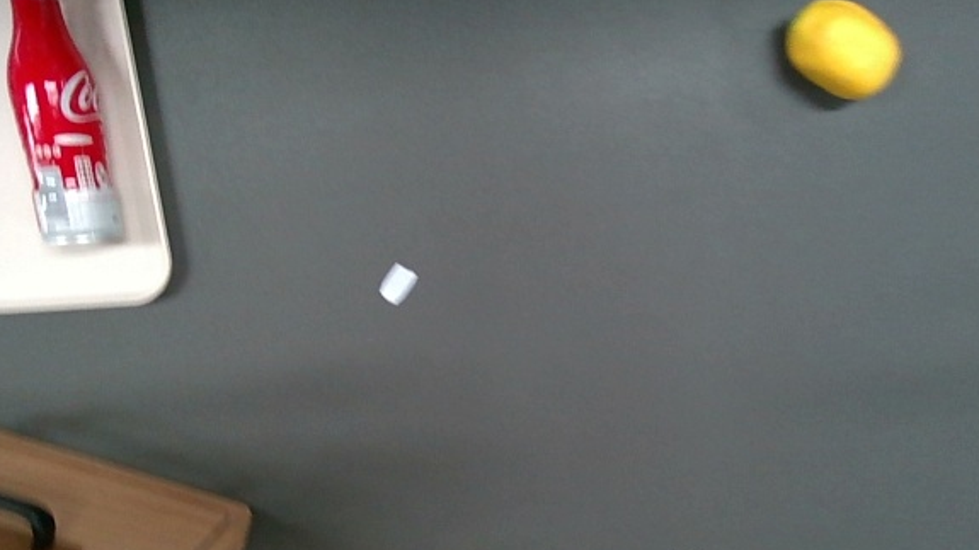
Prompt: Along the camera's left-right direction, which way would the lemon have to move to get farther from the bottle at column 51, row 89: left or right?
Response: Right.

Prompt: Pushing it away from the image centre, which direction does the lemon go: left or right?
Response: Right.

